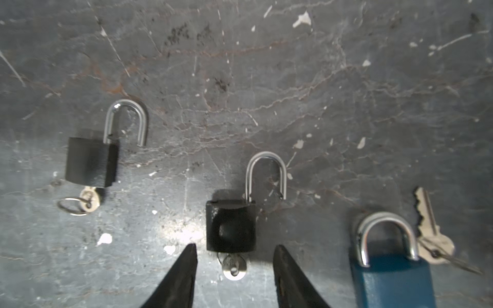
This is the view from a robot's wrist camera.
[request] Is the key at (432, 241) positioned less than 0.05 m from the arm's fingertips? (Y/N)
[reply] N
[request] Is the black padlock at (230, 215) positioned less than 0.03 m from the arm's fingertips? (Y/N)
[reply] Y
